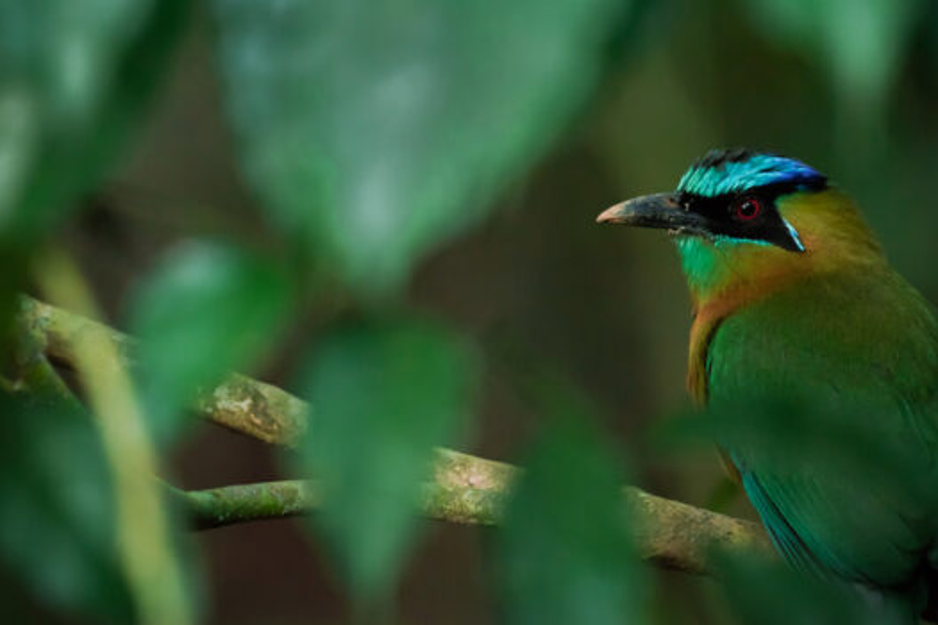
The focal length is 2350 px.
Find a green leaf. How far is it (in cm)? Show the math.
Location: (381, 438)
Edge pixels: (352, 591), (406, 320)
Span in pixels = √((406 − 352)² + (591 − 320)²) = 276 px
Actual span ≈ 5.5 cm
Distance = focal length × actual span / span in pixels = 2350 × 5.5 / 276 = 46.8 cm
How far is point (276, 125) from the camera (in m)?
0.466
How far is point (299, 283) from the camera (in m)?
0.471
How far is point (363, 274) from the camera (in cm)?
45.6
